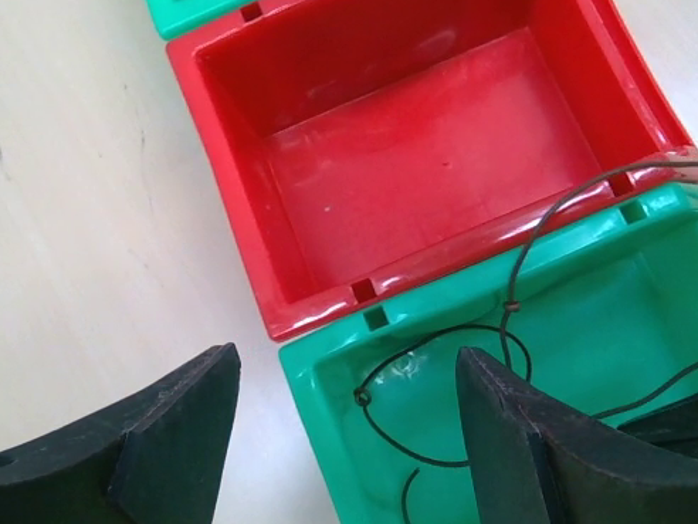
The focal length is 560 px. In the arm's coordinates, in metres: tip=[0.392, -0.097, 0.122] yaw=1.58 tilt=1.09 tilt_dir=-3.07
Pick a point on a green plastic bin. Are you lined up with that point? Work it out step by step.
Green plastic bin: pixel (636, 291)
Going straight down, the gripper lands at: (383, 377)
Offset right in the picture ≈ 0.112 m
Offset up in the picture ≈ 0.035 m
Picture right, in the arm's axes = (cos(yaw), sin(yaw)) = (cos(1.58), sin(1.58)) = (-0.009, 1.000)
Picture up, in the arm's axes = (-sin(yaw), cos(yaw)) = (-1.000, -0.009)
Move = offset right × picture right + offset up × picture up = 0.112 × (-0.009, 1.000) + 0.035 × (-1.000, -0.009) = (-0.036, 0.112) m
New position = tip + move = (0.392, -0.097) + (-0.036, 0.112) = (0.356, 0.015) m
Distance to move = √((-0.036)² + 0.112²) = 0.118 m
Lined up (within 0.02 m)? 0.118 ≥ 0.02, so no
